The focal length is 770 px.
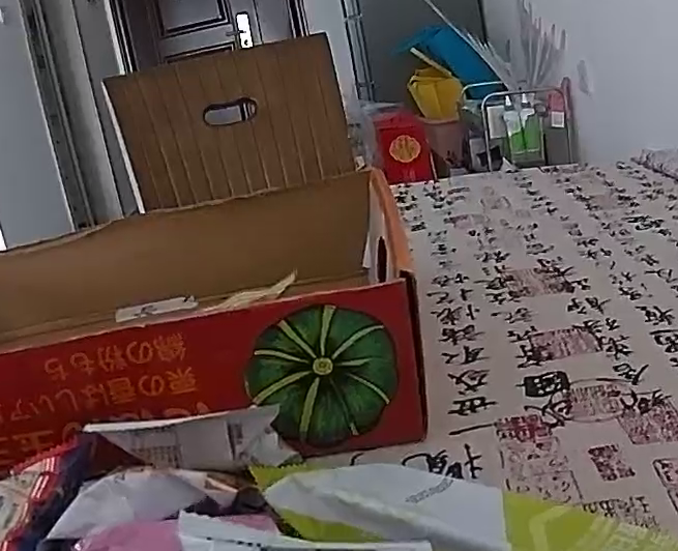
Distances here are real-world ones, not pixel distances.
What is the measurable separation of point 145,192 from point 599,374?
1.020 metres

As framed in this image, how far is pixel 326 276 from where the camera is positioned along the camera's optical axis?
510 mm

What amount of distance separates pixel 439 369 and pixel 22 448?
19.3cm

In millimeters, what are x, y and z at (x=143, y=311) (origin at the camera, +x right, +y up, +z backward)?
(-133, -22, -515)

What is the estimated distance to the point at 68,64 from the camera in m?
3.868

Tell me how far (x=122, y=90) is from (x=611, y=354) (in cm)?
107.1

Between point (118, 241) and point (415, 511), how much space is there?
1.144ft

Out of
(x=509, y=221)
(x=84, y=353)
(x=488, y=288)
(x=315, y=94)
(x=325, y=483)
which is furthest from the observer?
(x=315, y=94)

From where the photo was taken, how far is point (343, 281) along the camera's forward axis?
1.658ft

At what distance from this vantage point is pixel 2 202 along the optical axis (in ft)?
9.214

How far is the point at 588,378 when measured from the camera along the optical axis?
33.1 centimetres

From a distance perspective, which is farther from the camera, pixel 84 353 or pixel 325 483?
pixel 84 353

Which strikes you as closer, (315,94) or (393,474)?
(393,474)

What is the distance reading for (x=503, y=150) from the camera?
2057 mm

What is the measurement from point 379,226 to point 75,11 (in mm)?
4074

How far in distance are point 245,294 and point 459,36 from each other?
2.396 metres

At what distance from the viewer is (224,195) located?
4.201ft

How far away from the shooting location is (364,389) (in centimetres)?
29.2

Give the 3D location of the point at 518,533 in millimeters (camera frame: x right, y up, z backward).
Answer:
(48, -67, -193)

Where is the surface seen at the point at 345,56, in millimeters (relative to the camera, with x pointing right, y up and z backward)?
(43, 1364, -4653)

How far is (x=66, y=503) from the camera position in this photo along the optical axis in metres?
0.244

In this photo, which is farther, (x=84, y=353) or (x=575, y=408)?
(x=575, y=408)

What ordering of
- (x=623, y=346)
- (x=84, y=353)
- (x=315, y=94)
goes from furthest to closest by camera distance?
(x=315, y=94), (x=623, y=346), (x=84, y=353)
